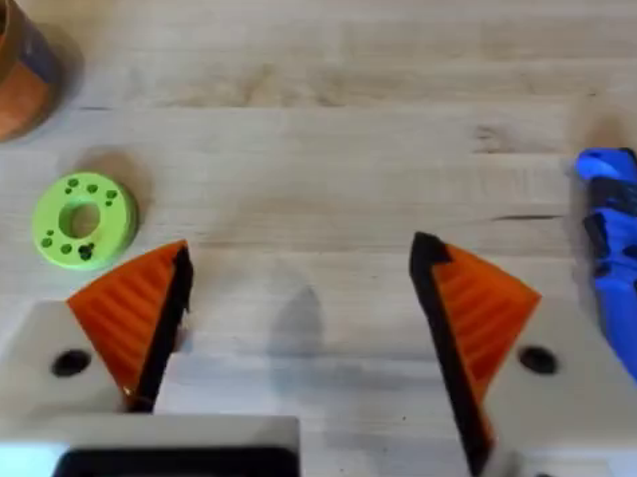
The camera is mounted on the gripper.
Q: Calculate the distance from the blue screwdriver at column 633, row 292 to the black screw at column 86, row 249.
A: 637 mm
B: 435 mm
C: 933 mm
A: B: 435 mm
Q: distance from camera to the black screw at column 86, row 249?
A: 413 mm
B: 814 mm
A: A: 413 mm
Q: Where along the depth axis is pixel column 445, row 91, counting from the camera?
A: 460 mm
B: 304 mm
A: A: 460 mm
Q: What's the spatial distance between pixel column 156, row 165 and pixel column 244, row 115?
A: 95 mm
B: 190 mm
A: A: 95 mm
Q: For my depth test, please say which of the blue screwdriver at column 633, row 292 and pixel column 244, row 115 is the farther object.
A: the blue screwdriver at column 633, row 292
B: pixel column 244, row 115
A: B: pixel column 244, row 115
